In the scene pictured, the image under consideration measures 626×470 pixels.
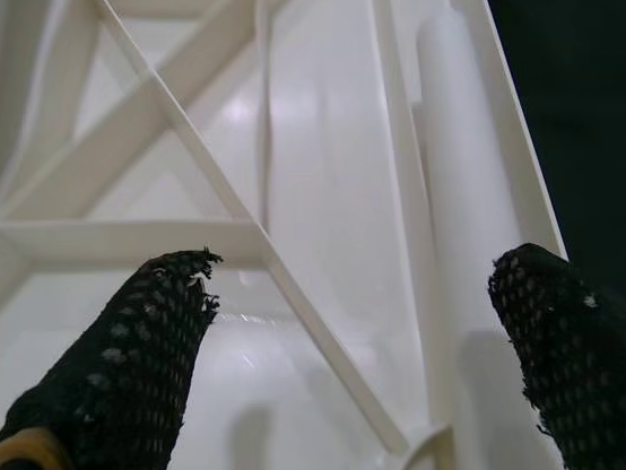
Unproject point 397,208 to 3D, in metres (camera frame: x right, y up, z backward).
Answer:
(0.038, 0.012, -0.205)

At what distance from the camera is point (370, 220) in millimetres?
207

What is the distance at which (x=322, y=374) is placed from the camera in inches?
6.70

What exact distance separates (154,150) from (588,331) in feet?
0.650

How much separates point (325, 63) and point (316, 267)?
12.9cm

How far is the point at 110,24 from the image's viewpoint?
25.1 centimetres

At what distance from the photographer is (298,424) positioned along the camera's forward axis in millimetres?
164

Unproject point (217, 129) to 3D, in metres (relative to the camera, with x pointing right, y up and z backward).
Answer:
(-0.047, 0.052, -0.227)

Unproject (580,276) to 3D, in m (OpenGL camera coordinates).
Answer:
(0.046, -0.007, -0.078)

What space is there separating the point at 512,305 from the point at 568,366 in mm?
19

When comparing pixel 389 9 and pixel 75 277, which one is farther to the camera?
pixel 389 9

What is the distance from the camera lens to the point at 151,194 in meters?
0.209

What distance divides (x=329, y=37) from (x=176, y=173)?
0.127m

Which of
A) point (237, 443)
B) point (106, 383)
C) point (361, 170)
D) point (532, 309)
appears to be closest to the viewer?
point (106, 383)

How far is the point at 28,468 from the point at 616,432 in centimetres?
7.5

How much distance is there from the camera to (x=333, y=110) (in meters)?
0.242

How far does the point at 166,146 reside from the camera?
22.0 cm

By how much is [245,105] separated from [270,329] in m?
0.118

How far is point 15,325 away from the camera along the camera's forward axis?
0.184 metres

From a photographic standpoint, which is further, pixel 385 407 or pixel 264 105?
pixel 264 105

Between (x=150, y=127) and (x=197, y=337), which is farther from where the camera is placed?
(x=150, y=127)

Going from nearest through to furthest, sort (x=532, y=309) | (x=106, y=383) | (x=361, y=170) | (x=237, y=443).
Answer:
1. (x=106, y=383)
2. (x=532, y=309)
3. (x=237, y=443)
4. (x=361, y=170)

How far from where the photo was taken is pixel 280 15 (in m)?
0.270
